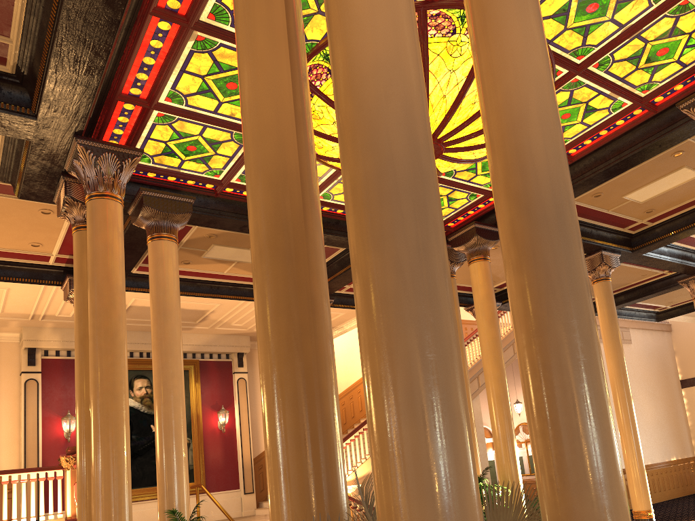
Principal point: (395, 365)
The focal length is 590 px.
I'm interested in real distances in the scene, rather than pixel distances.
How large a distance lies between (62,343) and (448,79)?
37.3 ft

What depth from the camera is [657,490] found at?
20713mm

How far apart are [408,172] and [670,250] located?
12.3 m

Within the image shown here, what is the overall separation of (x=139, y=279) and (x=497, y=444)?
6.94 m

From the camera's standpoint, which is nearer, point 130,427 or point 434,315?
point 434,315

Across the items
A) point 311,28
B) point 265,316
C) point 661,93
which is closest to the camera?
point 265,316

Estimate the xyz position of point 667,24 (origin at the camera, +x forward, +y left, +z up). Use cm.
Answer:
(585, -267, 338)

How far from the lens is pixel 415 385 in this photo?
187 cm

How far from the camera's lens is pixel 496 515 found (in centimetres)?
276

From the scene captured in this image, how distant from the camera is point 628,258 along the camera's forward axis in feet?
39.9

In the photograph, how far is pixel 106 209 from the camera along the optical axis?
6118mm

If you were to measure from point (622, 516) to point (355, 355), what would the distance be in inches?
660

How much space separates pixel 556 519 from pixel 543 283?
0.96 metres

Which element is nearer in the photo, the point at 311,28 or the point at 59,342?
the point at 311,28

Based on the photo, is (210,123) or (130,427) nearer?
(210,123)

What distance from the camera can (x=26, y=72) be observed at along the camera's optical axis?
5369mm

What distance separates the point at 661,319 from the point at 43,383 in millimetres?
17624

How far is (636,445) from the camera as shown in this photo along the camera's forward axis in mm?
10988

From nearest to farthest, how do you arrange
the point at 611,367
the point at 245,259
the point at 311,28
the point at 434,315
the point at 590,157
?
the point at 434,315 → the point at 311,28 → the point at 590,157 → the point at 245,259 → the point at 611,367

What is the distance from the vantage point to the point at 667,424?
2206 cm

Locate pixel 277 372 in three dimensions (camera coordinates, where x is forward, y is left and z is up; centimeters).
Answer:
(257, 51, -3)

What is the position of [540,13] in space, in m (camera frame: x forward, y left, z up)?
(2.76, -0.66, 1.64)

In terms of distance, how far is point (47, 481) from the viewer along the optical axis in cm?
1298
